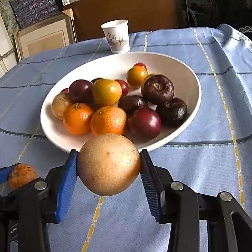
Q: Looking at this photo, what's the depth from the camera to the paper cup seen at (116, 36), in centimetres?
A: Around 42.0 centimetres.
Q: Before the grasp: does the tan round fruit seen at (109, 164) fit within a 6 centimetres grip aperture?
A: Yes.
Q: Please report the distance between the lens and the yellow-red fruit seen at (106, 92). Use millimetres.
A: Around 217 millimetres.
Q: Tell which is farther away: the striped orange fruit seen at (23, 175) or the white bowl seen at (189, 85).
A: The white bowl.
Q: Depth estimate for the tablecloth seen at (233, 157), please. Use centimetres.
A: Around 16.3 centimetres.
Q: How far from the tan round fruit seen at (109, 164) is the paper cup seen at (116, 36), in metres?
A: Around 0.392 metres.
